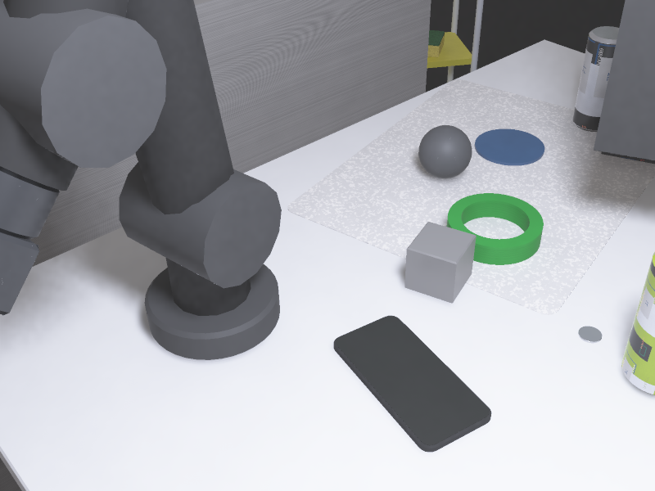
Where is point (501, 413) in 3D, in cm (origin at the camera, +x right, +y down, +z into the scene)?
(15.3, 14.8, 68.9)

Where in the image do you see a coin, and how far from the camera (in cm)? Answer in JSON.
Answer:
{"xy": [589, 334], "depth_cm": 76.4}

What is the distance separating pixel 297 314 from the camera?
2.618 feet

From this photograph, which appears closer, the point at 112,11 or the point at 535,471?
the point at 112,11

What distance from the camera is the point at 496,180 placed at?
990mm

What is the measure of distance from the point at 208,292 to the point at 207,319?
30 millimetres

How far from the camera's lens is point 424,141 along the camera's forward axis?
96.8 cm

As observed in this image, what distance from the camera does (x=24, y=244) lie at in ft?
1.71

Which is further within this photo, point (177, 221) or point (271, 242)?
point (271, 242)

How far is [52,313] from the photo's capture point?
2.646ft

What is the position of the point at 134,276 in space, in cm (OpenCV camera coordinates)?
(-21.0, 3.4, 85.3)

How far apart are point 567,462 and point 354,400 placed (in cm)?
18.9

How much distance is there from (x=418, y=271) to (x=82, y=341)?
1.130ft

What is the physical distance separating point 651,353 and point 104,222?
2.844 feet

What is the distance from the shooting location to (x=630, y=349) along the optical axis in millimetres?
698

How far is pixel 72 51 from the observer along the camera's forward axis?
0.47 m

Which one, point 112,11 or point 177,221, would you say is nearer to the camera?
point 112,11

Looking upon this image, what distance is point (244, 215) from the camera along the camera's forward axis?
26.96 inches
